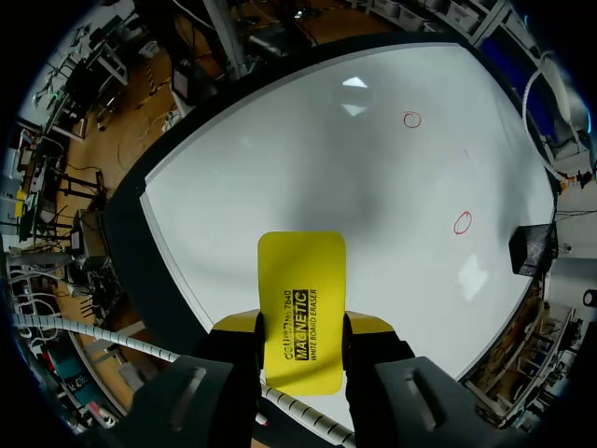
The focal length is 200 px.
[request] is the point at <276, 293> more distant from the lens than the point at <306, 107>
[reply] Nope.
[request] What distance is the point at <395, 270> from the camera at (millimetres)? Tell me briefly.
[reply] It's about 207mm away.
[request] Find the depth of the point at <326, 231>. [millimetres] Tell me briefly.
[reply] The depth is 99mm.
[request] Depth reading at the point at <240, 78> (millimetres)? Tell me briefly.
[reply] Estimated at 232mm.
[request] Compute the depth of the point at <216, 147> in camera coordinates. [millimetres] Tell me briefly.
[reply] Roughly 220mm from the viewpoint.
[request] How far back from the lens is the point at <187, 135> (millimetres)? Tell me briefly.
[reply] Roughly 226mm.
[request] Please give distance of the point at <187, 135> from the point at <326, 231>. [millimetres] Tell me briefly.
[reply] approx 258mm
